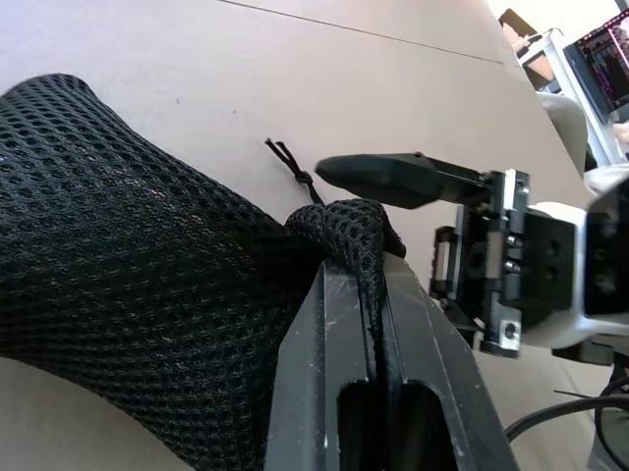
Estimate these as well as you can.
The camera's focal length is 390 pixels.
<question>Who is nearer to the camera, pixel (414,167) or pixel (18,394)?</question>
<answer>Pixel (18,394).</answer>
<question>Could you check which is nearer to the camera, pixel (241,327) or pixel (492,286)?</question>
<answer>Pixel (241,327).</answer>
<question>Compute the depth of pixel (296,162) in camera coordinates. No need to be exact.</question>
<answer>Around 211 mm.</answer>
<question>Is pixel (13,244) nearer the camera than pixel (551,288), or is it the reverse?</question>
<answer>Pixel (13,244).</answer>
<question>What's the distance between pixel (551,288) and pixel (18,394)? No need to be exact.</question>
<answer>Around 167 mm.</answer>
